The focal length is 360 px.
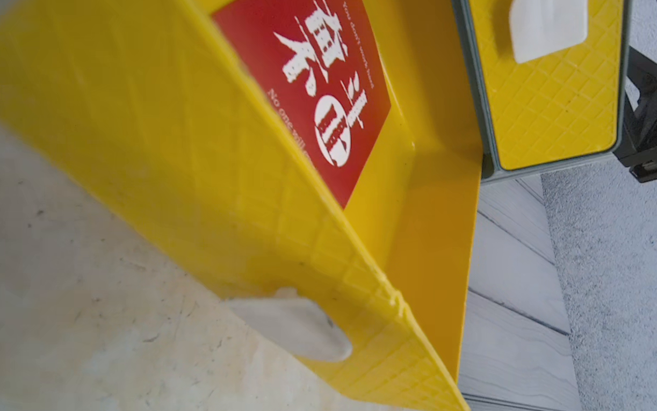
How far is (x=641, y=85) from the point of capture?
9.22 inches

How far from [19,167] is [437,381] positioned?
0.170 m

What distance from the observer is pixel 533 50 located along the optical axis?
0.182 m

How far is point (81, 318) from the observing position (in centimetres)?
15.2

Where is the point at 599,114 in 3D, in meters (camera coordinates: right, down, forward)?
(0.162, -0.051, 0.200)

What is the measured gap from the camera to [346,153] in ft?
0.671

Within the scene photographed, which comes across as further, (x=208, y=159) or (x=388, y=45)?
(x=388, y=45)

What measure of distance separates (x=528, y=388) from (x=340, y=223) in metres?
0.668

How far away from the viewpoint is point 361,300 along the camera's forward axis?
103 millimetres

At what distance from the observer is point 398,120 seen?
0.261 meters

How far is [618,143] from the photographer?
206mm

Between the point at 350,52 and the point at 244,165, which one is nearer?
the point at 244,165

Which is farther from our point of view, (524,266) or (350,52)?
(524,266)

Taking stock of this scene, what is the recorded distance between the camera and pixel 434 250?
0.215 metres

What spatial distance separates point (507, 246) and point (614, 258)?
183mm

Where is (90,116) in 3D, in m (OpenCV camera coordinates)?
(-0.046, -0.016, 0.080)

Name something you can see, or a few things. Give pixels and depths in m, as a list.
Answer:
- postcard [324,78]: 0.193 m

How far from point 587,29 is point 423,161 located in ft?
0.401
